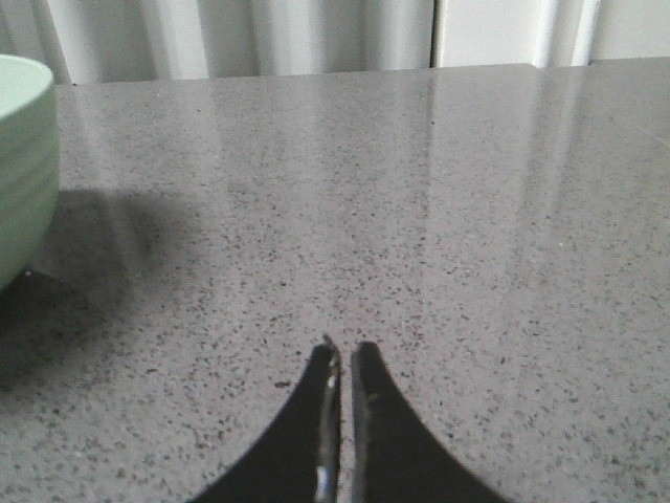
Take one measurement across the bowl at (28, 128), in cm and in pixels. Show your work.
True size ≈ 10.3 cm
Edges: (29, 60), (29, 263)
Size in pixels = 263 - 60 = 203 px
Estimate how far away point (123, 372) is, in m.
0.207
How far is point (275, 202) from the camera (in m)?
0.333
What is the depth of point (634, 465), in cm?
16.4
